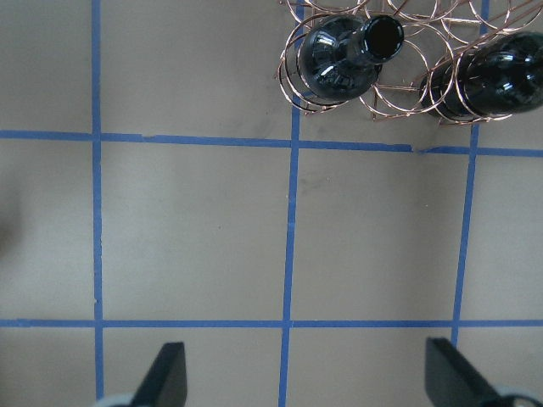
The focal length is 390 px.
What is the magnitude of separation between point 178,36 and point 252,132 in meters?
0.145

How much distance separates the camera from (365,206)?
1.709 feet

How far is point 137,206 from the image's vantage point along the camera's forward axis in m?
0.498

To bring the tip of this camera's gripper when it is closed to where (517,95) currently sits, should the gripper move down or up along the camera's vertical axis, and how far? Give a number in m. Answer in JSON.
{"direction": "up", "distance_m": 0.153}

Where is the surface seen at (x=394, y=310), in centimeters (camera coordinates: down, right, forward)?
(14.8, 16.6, 54.3)

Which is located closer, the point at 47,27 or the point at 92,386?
the point at 47,27

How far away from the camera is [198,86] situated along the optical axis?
485 mm

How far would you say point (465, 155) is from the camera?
0.522 metres

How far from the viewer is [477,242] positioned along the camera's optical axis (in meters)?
0.540

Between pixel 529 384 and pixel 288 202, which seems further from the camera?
pixel 529 384

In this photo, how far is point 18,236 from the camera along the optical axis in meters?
0.492

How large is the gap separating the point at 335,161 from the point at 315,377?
29.9cm

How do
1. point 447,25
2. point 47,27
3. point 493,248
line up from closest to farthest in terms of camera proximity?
point 47,27 → point 447,25 → point 493,248

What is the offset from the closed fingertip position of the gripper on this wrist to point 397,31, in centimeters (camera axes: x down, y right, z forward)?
(-16.4, 6.5, 8.4)

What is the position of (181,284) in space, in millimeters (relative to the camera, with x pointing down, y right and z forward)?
(106, -120, 515)

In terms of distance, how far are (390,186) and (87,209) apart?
1.275 feet

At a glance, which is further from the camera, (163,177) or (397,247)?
(397,247)

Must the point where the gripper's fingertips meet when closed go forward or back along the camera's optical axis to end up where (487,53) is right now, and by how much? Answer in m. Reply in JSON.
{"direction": "forward", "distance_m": 0.205}

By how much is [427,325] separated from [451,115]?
28.7cm

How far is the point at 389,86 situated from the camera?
502 mm

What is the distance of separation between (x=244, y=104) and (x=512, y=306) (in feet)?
1.528

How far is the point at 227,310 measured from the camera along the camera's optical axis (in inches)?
20.65

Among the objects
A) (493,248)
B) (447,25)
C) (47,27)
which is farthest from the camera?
(493,248)

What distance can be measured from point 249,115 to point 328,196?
14.5 centimetres

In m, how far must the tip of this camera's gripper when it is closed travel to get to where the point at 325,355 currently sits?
0.416

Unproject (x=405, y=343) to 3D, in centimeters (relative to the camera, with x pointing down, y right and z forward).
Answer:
(19.6, 18.4, 55.0)

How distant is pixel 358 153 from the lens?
1.676ft
